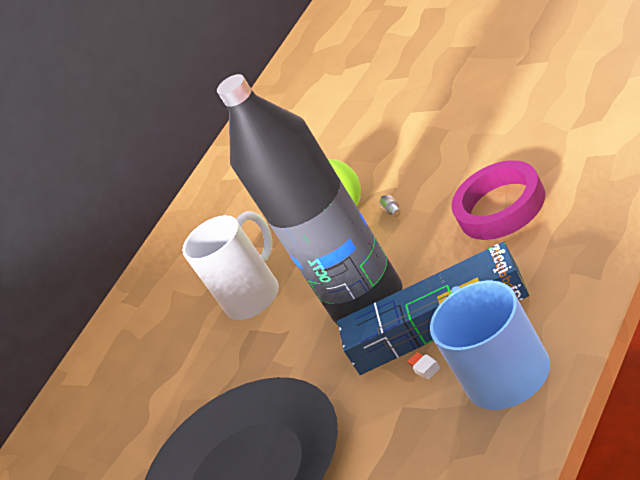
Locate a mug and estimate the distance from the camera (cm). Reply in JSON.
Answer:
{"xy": [233, 264], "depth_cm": 158.3}

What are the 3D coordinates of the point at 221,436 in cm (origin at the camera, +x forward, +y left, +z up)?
(148.5, 10.4, -20.8)

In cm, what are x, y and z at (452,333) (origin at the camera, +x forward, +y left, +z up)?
(135.9, -12.9, -9.1)

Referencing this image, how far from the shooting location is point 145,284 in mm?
1783

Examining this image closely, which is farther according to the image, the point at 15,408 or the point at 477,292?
the point at 15,408

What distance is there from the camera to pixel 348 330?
4.786ft

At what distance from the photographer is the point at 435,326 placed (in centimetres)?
133.4

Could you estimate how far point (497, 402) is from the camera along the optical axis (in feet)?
4.346

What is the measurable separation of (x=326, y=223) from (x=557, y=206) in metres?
0.262

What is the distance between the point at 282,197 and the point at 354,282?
135 mm

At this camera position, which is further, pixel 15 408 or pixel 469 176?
pixel 15 408

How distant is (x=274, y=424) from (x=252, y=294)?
19.9 centimetres

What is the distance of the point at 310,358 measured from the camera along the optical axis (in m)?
1.520

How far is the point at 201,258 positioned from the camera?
5.167ft

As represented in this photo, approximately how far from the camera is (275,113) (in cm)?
139.2

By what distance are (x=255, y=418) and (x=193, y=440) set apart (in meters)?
0.072

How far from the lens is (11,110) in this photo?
1.833 meters

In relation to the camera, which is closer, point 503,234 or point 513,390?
point 513,390
